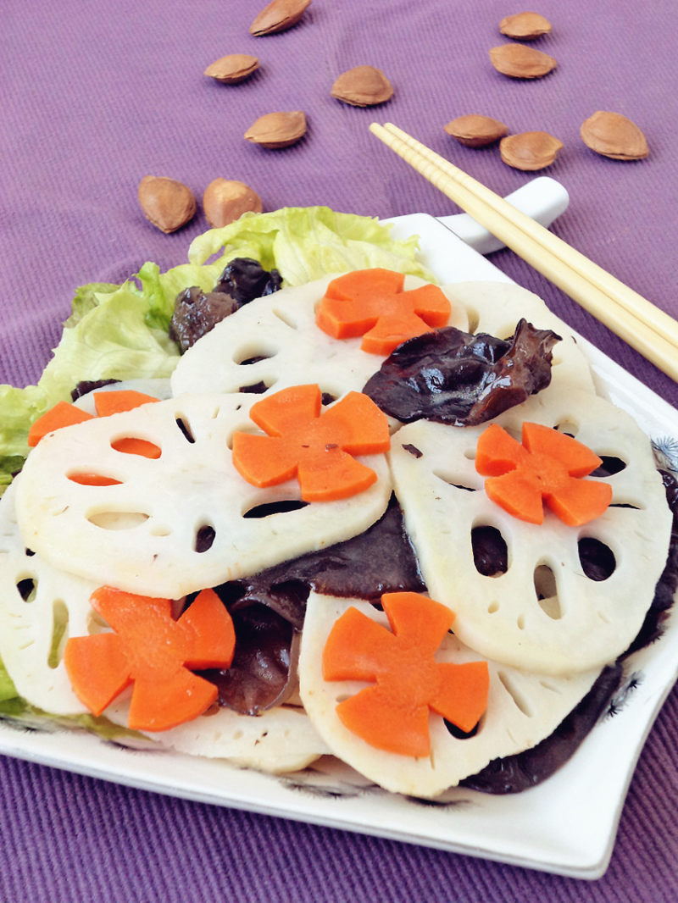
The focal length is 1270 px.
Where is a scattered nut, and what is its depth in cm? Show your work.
Pixel: (614, 136)
Opposite edges: (582, 123), (649, 151)
Span in pixels = √((649 − 582)² + (151 − 123)²) = 73 px
Real span ≈ 2.3 cm
Distance = focal length × real span / span in pixels = 1270 × 2.3 / 73 = 40.0 cm
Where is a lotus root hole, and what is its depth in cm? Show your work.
Pixel: (58, 632)
Opposite edges: (54, 667), (62, 600)
Span in pixels = √((62 − 54)² + (667 − 600)²) = 67 px
Real span ≈ 1.2 cm
Distance = focal length × real span / span in pixels = 1270 × 1.2 / 67 = 22.7 cm
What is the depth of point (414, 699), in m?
0.216
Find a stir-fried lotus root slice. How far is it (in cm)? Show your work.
Pixel: (175, 501)
Opposite edges: (17, 495), (383, 508)
Span in pixels = √((383 − 17)² + (508 − 495)²) = 366 px
Real span ≈ 6.8 cm
Distance = focal length × real span / span in pixels = 1270 × 6.8 / 366 = 23.6 cm
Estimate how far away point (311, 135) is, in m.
0.431
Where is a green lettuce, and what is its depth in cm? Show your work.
Pixel: (308, 243)
Opposite edges: (193, 240), (416, 248)
Span in pixels = √((416 − 193)² + (248 − 240)²) = 223 px
Real span ≈ 5.6 cm
Distance = focal length × real span / span in pixels = 1270 × 5.6 / 223 = 31.9 cm
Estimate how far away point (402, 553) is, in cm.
23.4
